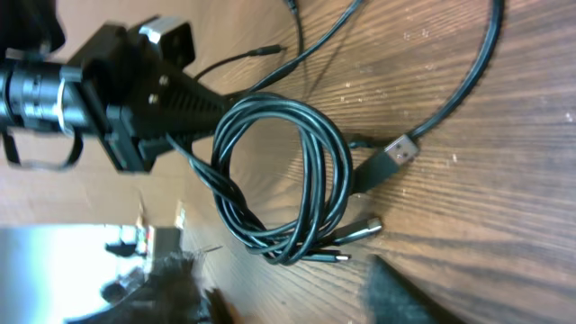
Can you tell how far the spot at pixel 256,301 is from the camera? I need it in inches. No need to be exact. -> 13 in.
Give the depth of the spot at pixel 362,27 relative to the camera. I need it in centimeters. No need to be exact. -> 20 cm.
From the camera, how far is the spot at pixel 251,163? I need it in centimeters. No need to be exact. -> 38 cm.
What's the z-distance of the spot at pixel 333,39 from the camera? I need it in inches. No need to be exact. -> 9 in.
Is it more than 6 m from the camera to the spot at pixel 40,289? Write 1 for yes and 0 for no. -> 0
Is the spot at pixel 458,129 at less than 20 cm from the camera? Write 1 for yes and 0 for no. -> 1
